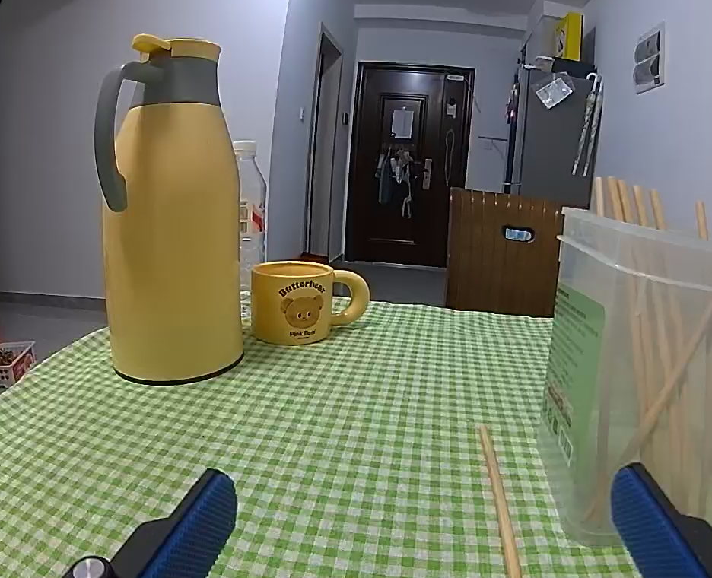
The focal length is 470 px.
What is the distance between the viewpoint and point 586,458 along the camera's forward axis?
212 mm

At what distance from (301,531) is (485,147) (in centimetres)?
472.4

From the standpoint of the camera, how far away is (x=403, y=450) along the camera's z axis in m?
0.320

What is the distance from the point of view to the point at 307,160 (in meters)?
3.425

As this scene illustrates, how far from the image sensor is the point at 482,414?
375 millimetres

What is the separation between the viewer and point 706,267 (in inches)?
6.46

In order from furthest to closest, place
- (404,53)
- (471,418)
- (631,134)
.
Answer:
(404,53)
(631,134)
(471,418)

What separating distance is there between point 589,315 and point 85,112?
351.0cm

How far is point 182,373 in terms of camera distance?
40.8cm

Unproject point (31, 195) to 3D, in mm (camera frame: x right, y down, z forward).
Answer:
(-2564, -794, 2978)

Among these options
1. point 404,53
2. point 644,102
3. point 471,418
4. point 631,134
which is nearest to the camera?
point 471,418

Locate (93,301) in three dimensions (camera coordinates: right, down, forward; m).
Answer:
(-1.953, 0.040, 3.074)

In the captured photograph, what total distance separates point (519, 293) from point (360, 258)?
3.728m

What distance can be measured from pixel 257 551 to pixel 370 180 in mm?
4714

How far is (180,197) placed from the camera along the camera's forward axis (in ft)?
1.241

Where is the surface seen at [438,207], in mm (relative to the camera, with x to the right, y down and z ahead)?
(826, -844, 4694)

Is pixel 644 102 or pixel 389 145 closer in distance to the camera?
pixel 644 102

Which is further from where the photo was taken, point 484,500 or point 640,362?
point 484,500

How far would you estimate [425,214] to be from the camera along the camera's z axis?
4732 millimetres

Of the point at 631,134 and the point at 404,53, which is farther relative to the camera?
the point at 404,53

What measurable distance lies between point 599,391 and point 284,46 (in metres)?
2.826

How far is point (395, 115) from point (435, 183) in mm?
823

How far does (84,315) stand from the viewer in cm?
304.4
